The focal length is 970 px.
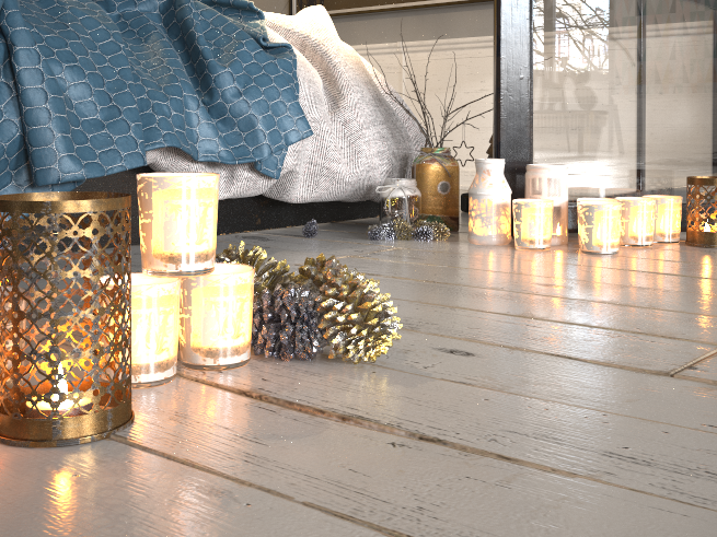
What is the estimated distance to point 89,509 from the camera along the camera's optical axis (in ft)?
2.10

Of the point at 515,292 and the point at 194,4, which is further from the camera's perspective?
the point at 194,4

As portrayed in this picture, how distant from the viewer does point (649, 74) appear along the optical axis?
83.1 inches

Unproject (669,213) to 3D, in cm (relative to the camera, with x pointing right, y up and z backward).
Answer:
(64, 11, -200)

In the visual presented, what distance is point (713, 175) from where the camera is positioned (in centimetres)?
215

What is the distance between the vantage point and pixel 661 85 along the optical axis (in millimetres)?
2117

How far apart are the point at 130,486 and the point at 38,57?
44.4 inches

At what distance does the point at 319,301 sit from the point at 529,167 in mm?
1090

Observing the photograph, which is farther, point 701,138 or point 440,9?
point 440,9

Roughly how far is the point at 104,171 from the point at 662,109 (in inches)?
47.9

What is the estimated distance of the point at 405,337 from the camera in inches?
44.6

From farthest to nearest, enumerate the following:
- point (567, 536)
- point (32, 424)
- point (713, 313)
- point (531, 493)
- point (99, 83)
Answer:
1. point (99, 83)
2. point (713, 313)
3. point (32, 424)
4. point (531, 493)
5. point (567, 536)

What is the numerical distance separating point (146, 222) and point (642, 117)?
148 cm

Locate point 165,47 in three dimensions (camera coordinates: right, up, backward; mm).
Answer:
(-398, 455, -1962)

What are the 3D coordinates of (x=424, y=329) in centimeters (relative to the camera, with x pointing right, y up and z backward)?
(8, -7, -118)

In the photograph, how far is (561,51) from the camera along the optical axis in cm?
209

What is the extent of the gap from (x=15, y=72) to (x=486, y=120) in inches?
94.3

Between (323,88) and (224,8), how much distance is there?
0.31 metres

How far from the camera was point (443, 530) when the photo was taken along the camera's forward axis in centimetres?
61

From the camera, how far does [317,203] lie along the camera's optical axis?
7.84ft

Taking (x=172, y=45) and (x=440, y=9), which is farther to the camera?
(x=440, y=9)

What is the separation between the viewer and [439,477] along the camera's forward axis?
2.29ft

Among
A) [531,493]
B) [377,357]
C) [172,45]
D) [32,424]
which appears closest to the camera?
[531,493]
